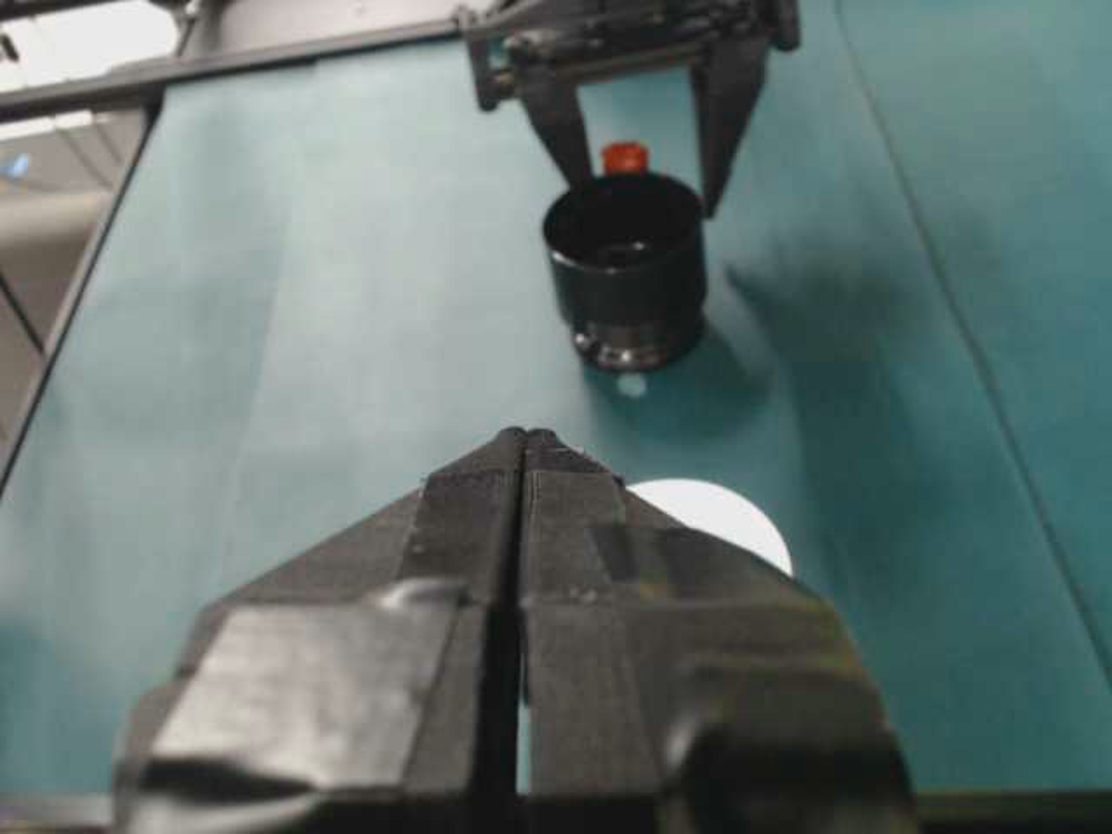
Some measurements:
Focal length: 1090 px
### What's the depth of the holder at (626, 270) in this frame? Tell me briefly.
Approximately 45.3 centimetres.

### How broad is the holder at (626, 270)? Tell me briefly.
Close to 6.7 centimetres.

